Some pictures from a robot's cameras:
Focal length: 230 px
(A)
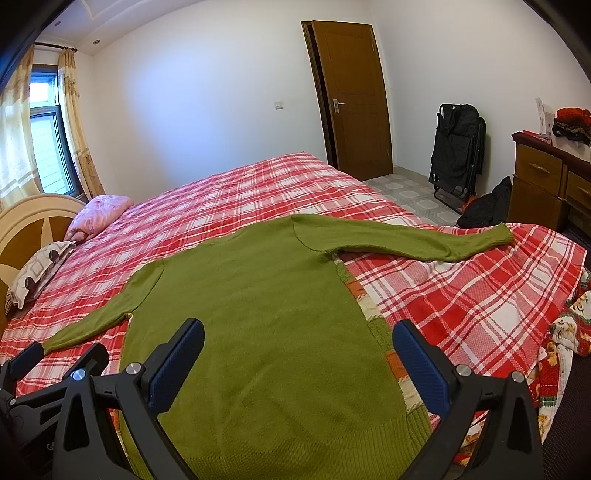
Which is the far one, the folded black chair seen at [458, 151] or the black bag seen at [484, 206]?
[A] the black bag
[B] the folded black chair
B
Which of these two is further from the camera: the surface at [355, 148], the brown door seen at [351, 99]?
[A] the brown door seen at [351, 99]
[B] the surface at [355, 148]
B
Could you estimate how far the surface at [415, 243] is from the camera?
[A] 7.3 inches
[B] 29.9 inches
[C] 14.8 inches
C
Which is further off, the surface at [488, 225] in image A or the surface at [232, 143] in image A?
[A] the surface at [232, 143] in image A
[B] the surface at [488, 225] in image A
A
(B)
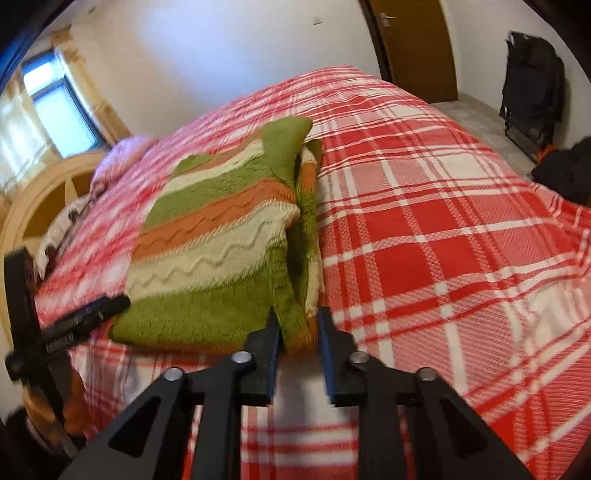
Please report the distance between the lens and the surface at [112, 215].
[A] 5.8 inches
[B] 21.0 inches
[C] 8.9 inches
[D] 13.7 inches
B
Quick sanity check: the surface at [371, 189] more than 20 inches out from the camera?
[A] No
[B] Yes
A
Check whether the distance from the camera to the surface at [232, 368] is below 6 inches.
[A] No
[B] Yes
B
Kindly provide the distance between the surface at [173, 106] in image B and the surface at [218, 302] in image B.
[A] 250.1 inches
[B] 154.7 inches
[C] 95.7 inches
C
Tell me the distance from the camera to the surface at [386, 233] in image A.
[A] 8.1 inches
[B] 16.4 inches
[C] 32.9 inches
B
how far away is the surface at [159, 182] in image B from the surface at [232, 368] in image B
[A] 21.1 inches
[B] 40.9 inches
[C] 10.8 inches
A
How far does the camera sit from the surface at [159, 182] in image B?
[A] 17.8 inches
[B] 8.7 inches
A
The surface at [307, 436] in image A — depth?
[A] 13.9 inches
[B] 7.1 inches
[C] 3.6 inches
B
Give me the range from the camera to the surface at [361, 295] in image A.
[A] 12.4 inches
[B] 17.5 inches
A
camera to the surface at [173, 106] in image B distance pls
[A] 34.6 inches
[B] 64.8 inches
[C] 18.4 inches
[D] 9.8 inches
B
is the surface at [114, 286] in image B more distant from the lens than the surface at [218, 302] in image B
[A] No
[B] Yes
B
